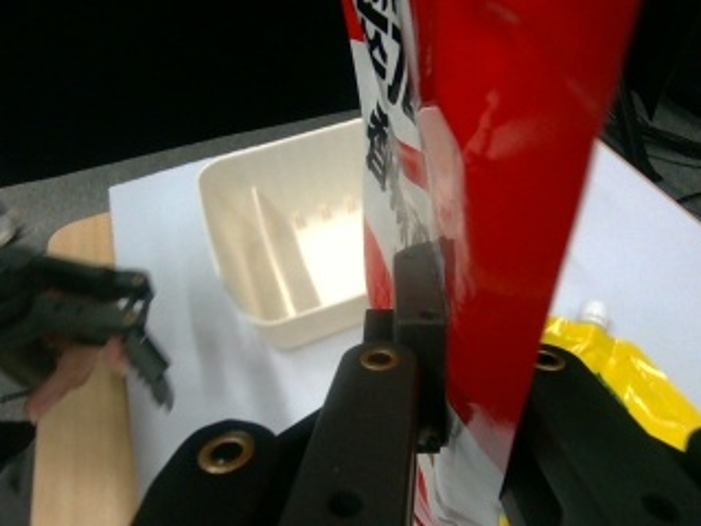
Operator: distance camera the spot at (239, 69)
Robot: It's 127.2 cm away.
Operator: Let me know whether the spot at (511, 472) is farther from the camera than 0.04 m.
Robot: yes
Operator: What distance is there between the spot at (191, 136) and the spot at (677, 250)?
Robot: Close to 127.1 cm.
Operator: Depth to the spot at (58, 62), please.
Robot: The camera is 112.0 cm from the spot at (58, 62).
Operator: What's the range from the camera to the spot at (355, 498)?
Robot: It's roughly 4.9 cm from the lens.
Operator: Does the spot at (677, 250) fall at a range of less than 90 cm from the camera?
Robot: yes
